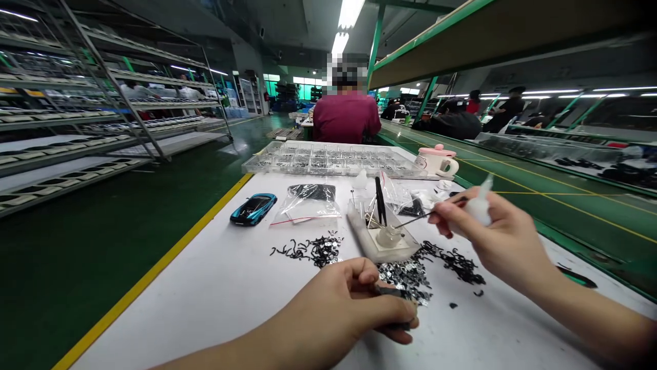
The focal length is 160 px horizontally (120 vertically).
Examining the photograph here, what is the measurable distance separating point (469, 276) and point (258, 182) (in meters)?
0.457

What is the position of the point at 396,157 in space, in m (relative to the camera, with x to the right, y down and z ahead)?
(0.239, -0.143, 0.634)

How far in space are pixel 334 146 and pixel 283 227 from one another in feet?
1.721

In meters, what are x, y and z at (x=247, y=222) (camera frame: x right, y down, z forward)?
(-0.139, 0.078, 0.257)

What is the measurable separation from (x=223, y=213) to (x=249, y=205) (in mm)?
53

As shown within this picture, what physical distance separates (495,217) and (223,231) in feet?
1.130

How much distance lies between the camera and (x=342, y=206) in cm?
33.5

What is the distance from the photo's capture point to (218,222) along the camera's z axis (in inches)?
10.56

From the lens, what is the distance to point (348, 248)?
0.241m

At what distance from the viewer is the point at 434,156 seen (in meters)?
0.496

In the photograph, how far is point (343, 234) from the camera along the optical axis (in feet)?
0.868

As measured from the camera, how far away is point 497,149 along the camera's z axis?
1.084 m

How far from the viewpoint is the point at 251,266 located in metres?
0.204

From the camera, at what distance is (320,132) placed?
110.5 centimetres

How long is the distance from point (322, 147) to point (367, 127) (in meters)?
0.686

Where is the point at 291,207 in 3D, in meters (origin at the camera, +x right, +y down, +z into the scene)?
(-0.084, 0.057, 0.313)

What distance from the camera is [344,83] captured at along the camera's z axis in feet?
4.090
